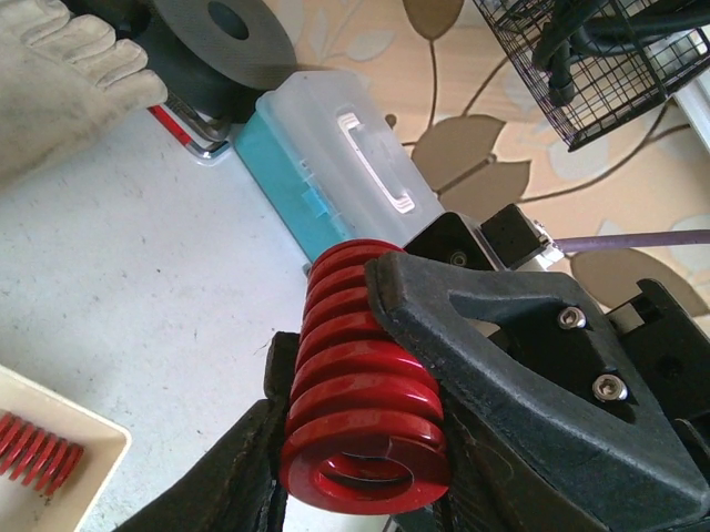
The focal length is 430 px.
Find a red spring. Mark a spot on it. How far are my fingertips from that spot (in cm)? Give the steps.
Where the fingertips would meet: pixel (365, 423), depth ≈ 9.5 cm
Red spring: pixel (363, 453), depth ≈ 7.4 cm
Ahead = object depth − fingertip depth = 7.4 − 9.5 = -2.1 cm
Right of the fingertips ≈ 0.0 cm
Down from the fingertips ≈ -0.2 cm
Total distance = √(ahead² + right² + down²) = √((-2.1)² + 0.0² + (-0.2)²) = 2.1 cm
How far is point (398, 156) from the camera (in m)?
0.54
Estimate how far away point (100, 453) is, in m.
0.27
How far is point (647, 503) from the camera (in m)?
0.09
